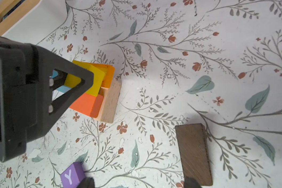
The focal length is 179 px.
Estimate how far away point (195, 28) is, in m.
0.248
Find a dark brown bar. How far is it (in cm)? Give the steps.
Position in the image: (193, 153)
Endpoints: (180, 157), (208, 153)
Size in pixels = sqrt((208 - 180)**2 + (157 - 153)**2) = 28 px
Real size ~ 3.0 cm
Depth = focal length * real size / size in pixels = 179 * 3.0 / 28 = 19.2 cm
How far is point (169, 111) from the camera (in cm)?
23.3
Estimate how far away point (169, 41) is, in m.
0.260
